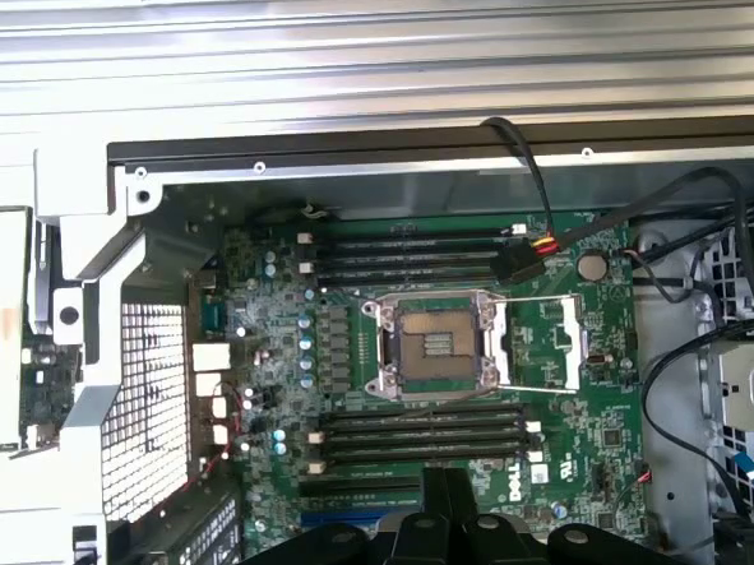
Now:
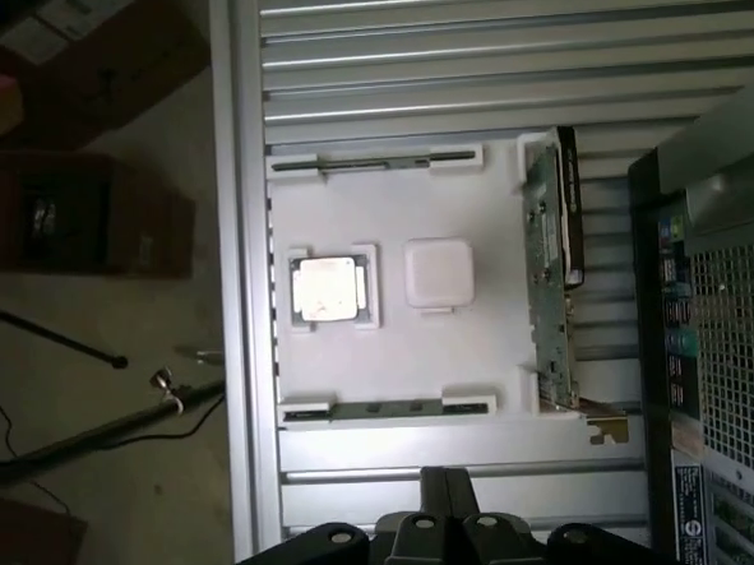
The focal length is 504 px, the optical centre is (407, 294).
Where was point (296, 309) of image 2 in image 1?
out of view
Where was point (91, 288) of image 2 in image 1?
out of view
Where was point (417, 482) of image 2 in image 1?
out of view
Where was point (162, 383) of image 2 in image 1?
out of view
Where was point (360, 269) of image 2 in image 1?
out of view
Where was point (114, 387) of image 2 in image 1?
out of view
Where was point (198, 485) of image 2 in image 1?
hidden
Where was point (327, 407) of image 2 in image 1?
out of view
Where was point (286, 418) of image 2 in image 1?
out of view
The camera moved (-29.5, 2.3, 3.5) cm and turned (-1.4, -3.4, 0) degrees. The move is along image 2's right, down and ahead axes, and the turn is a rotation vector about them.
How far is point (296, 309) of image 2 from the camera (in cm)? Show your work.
In image 1: out of view, so can't triangulate
Estimated depth ≈ 34.4 cm
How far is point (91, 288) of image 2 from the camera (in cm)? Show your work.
In image 1: out of view, so can't triangulate
Estimated depth ≈ 127.1 cm
